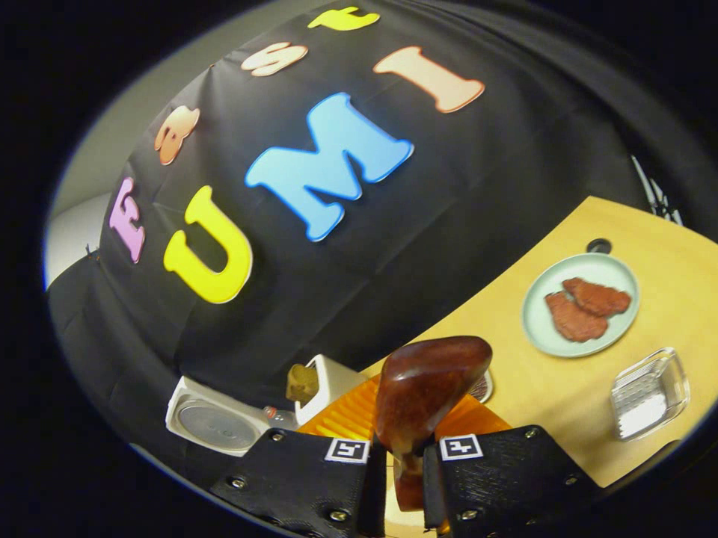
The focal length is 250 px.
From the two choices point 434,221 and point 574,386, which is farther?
point 434,221

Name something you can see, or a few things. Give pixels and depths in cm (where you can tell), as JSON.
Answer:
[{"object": "open rice cooker lid", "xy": [215, 425]}, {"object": "chopstick holder", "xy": [325, 381], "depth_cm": 40.6}, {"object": "pale green plate", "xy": [538, 321], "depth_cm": 29.5}]

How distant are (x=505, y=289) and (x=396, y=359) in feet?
1.542

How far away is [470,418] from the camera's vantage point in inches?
2.97

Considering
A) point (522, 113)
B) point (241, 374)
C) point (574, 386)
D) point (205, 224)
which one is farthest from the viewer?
point (241, 374)

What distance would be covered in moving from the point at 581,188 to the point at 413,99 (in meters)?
0.518

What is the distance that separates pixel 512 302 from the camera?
0.387 m

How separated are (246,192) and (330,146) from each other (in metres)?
0.250

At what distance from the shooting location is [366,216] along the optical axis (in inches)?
21.42

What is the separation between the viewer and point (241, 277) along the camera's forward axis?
619mm

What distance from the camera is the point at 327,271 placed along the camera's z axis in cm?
60.1

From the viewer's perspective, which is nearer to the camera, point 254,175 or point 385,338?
point 254,175

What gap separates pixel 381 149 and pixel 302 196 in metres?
0.220

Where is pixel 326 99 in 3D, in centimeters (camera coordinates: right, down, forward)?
(-10.5, -46.9, 45.1)

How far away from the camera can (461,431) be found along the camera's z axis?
0.069 metres

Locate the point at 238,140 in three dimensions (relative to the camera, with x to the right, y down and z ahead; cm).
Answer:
(-34.5, -38.8, 50.4)

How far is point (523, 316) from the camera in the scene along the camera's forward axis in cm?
31.1

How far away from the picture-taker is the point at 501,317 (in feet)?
1.268
